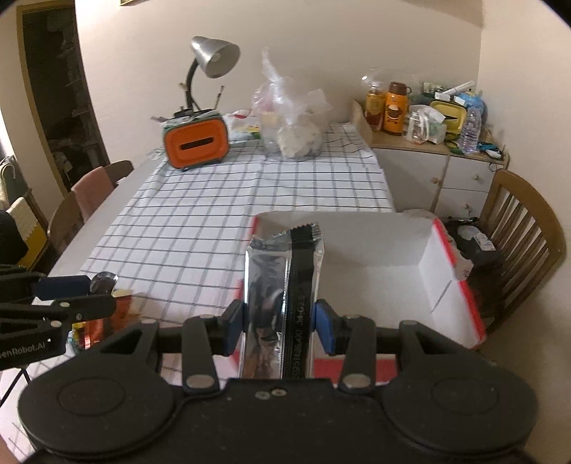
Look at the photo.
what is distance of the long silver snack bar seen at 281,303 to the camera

12.9 centimetres

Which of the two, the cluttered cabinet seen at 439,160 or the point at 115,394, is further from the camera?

The cluttered cabinet seen at 439,160

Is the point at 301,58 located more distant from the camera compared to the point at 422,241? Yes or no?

Yes

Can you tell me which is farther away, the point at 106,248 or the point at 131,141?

The point at 131,141

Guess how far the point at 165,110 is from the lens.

105.0 centimetres

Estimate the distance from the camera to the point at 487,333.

77.1 centimetres

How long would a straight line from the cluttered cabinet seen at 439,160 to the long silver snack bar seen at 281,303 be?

92.3 centimetres

